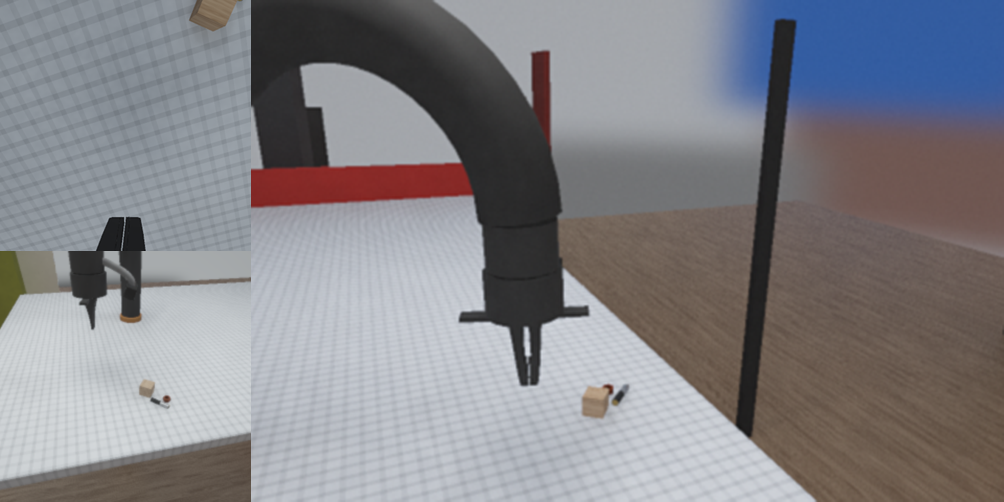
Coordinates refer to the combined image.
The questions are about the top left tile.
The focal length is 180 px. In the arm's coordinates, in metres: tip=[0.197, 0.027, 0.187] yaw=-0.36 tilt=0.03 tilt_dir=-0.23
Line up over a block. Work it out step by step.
Block: at (212, 13)
Going straight down, the gripper lands at: (132, 137)
Offset right in the image ≈ 0.073 m
Offset up in the image ≈ 0.128 m
Image right, in the arm's axes = (cos(yaw), sin(yaw)) = (cos(-0.36), sin(-0.36)) = (0.936, -0.352)
Image up, in the arm's axes = (-sin(yaw), cos(yaw)) = (0.352, 0.936)
Move = offset right × image right + offset up × image up = 0.073 × (0.936, -0.352) + 0.128 × (0.352, 0.936) = (0.113, 0.094) m
New position = tip + move = (0.197, 0.027) + (0.113, 0.094) = (0.310, 0.121) m
Distance to move = √(0.113² + 0.094²) = 0.147 m
Already lined up (within 0.02 m)? 0.147 ≥ 0.02, so no
